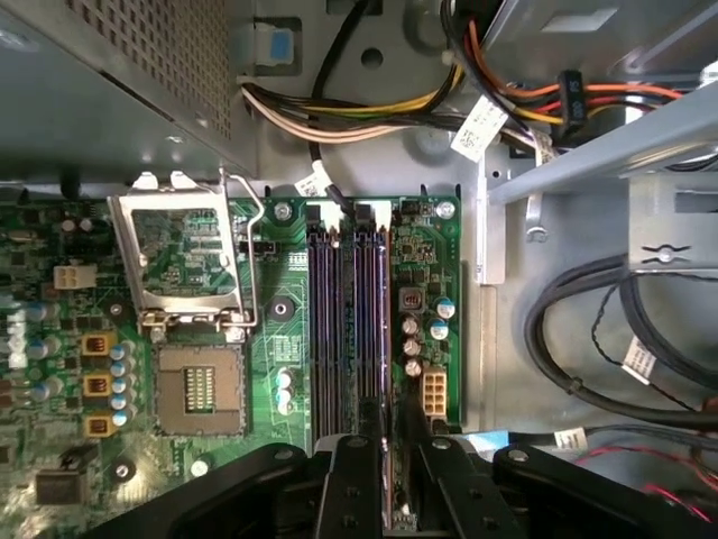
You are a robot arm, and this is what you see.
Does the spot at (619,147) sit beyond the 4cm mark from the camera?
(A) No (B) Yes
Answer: B
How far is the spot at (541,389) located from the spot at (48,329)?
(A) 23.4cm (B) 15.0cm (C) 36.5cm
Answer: A
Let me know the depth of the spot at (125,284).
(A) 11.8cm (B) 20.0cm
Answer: B
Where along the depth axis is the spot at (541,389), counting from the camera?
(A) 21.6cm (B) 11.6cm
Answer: A
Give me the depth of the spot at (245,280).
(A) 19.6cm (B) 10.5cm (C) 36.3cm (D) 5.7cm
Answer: A
